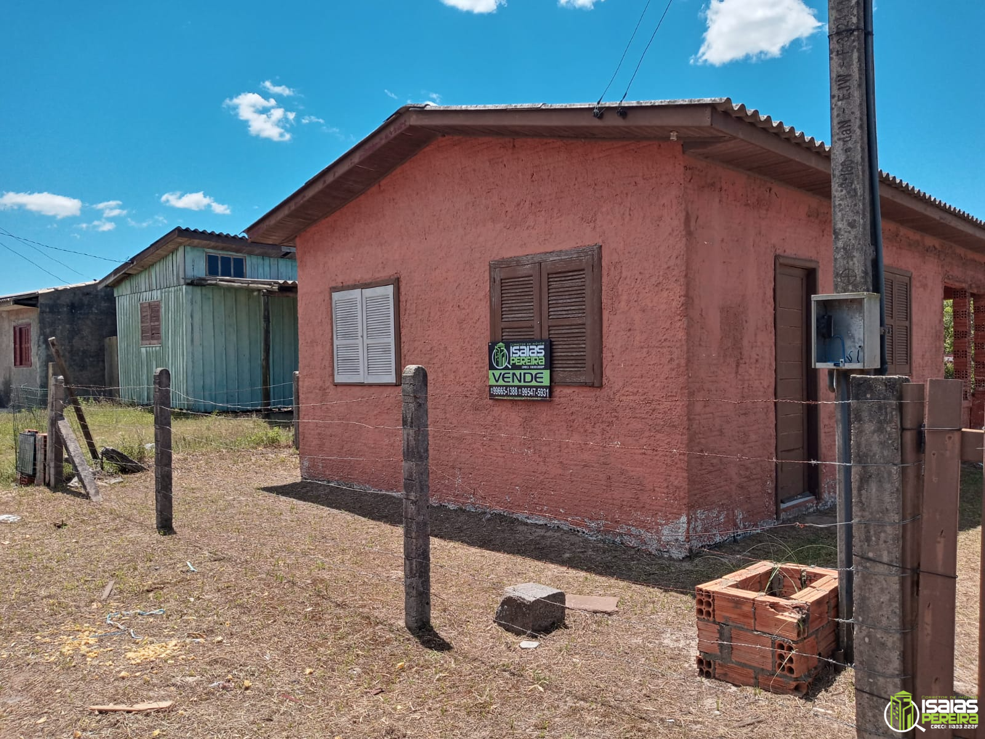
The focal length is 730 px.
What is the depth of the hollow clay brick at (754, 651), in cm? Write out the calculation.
Edges: (731, 651), (772, 651)
Real size ≈ 21.0 cm
Apparent size = 772 - 731 = 41 px
Depth = focal length * real size / apparent size = 730 * 21.0 / 41 = 373.9 cm
